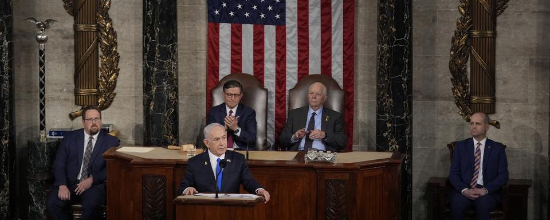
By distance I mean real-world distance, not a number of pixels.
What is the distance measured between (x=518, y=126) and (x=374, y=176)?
5.06m

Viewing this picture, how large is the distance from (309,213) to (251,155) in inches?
51.9

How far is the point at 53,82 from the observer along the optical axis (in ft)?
66.8

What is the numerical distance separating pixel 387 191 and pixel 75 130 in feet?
14.0

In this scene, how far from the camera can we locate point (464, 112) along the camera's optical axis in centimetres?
1923

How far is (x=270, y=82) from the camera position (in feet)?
66.7

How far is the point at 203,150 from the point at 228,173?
116 inches

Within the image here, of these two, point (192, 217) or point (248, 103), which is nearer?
point (192, 217)

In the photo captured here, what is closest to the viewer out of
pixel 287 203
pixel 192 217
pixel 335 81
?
pixel 192 217

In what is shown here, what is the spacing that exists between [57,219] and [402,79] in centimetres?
483

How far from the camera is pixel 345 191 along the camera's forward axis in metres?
14.3

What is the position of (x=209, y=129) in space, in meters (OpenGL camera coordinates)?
(-0.57, -0.17, -12.96)

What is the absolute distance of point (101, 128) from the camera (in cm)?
1948

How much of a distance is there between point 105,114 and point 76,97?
506mm

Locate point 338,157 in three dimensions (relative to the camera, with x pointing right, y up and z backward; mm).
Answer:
(643, -482, -15156)

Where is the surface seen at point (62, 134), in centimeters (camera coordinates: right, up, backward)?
(-274, -31, -1936)

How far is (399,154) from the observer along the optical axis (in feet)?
51.4

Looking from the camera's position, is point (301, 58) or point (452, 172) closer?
point (452, 172)

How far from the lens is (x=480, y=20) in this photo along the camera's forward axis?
18.8 m

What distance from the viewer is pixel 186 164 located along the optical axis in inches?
577

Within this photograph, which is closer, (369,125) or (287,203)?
(287,203)

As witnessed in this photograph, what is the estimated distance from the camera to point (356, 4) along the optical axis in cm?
2008

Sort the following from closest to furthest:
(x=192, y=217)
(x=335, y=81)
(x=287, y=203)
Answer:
(x=192, y=217) < (x=287, y=203) < (x=335, y=81)
